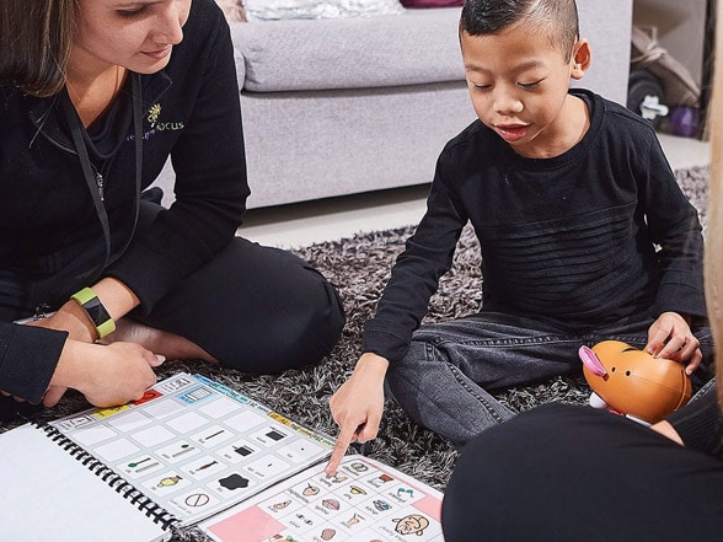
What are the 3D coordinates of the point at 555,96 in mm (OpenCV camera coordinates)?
(209, -189, 977)

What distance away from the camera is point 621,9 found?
2.30m

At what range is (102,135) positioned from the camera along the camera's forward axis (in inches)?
41.7

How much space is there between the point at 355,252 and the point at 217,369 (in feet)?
1.71

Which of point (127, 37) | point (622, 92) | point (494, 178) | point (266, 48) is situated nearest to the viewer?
point (127, 37)

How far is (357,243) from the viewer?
1733mm

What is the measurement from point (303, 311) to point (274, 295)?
0.05 m

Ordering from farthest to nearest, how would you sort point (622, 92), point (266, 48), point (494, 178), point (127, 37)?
1. point (622, 92)
2. point (266, 48)
3. point (494, 178)
4. point (127, 37)

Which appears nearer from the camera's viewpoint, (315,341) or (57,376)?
(57,376)

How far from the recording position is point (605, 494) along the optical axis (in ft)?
1.69

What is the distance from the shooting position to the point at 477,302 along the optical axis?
1417 mm

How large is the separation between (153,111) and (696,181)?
4.87 feet

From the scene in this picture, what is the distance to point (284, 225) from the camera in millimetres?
1968

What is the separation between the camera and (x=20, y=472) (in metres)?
0.93

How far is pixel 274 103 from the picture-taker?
1.89 meters

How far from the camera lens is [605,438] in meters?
0.54

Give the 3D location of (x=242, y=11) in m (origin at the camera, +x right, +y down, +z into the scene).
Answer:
(-0.28, -0.62, 2.15)

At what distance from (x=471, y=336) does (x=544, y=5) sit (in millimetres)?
396

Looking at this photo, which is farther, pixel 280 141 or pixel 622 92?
pixel 622 92

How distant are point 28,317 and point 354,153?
0.97 meters

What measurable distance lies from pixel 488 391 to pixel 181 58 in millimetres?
564

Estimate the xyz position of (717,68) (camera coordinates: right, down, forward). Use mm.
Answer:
(185, -106, 471)

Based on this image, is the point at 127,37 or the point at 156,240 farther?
the point at 156,240
